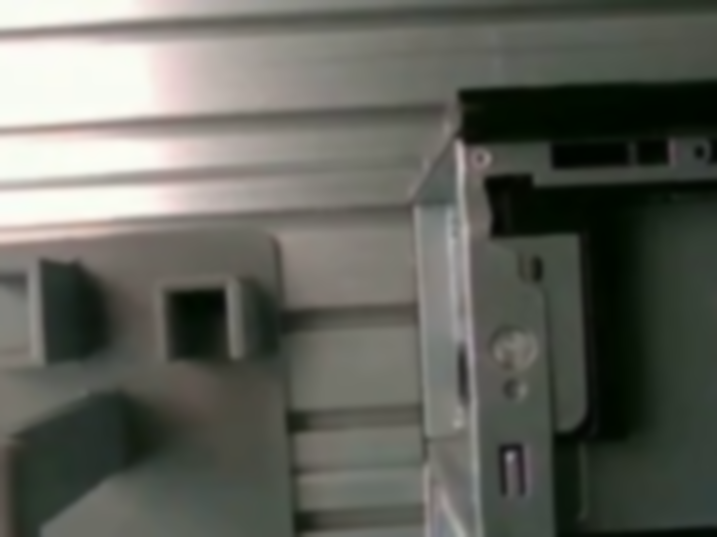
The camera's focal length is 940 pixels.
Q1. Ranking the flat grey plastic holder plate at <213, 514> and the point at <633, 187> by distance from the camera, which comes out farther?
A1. the flat grey plastic holder plate at <213, 514>

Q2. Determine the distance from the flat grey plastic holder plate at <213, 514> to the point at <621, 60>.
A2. 9.6 inches

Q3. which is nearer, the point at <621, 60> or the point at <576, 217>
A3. the point at <576, 217>

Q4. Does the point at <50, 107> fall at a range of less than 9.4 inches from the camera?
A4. no

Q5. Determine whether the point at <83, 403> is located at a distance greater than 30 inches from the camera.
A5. no

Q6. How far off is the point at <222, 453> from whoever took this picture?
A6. 14.4 inches

